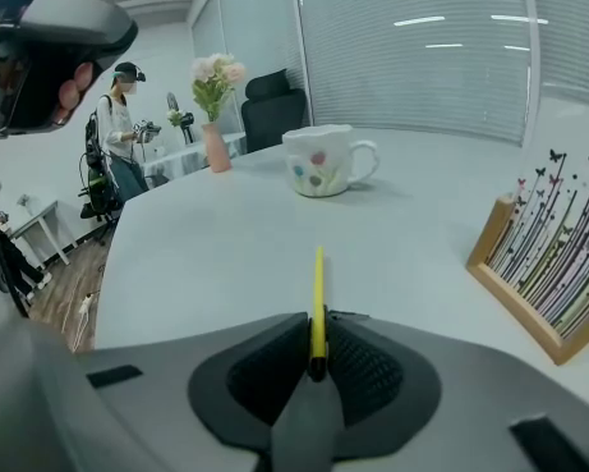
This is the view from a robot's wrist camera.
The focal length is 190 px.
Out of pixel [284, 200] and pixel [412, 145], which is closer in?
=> Pixel [284, 200].
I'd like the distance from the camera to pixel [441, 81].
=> ~465 mm.
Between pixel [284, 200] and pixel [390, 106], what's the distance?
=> ~789 mm.
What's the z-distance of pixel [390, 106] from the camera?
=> ~684 mm.
